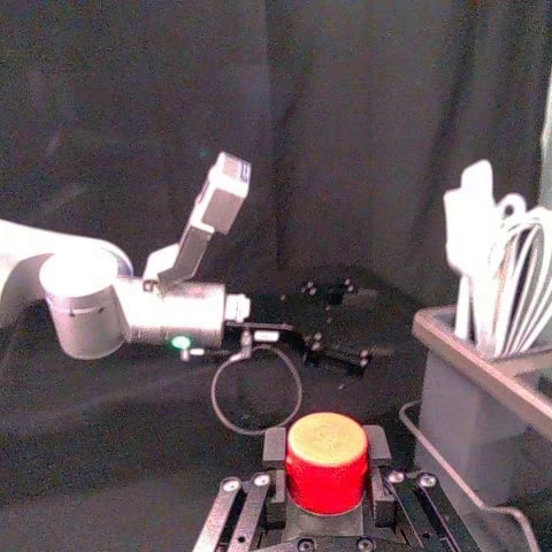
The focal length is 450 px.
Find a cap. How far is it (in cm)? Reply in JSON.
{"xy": [328, 469], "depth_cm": 12.6}
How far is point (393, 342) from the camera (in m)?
0.638
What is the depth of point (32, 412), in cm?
44.7
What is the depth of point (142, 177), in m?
0.742
